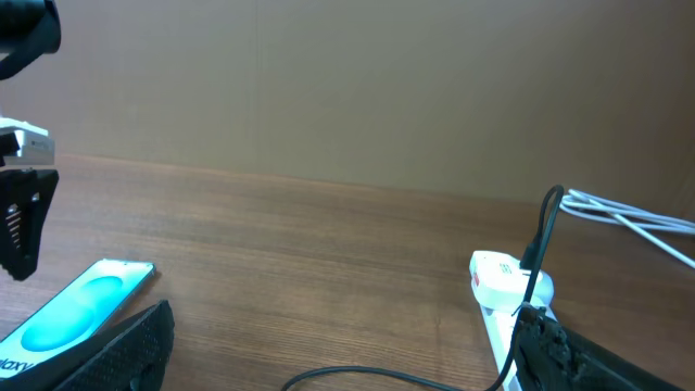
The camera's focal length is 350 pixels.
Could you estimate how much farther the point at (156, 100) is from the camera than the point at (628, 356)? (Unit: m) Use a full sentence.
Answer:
Relative to the point at (628, 356), the point at (156, 100) is further back by 0.29 meters.
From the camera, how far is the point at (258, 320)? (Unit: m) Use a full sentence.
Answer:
In this image, the depth of the point at (258, 320) is roughly 0.34 meters.
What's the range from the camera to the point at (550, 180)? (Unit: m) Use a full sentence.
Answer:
The camera's distance to the point at (550, 180) comes out to 0.60 meters.
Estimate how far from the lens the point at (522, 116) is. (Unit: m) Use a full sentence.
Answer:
The point at (522, 116) lies at roughly 0.56 meters from the camera.
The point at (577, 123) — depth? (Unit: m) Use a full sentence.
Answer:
The distance between the lens and the point at (577, 123) is 0.55 meters.
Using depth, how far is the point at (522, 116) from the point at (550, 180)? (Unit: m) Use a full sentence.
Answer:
Taking depth into account, the point at (522, 116) and the point at (550, 180) are 0.13 meters apart.
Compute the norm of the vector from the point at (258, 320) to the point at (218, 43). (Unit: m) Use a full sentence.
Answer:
The distance from the point at (258, 320) to the point at (218, 43) is 0.45 meters.
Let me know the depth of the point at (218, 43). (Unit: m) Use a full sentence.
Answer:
From the viewpoint of this photo, the point at (218, 43) is 0.57 meters away.
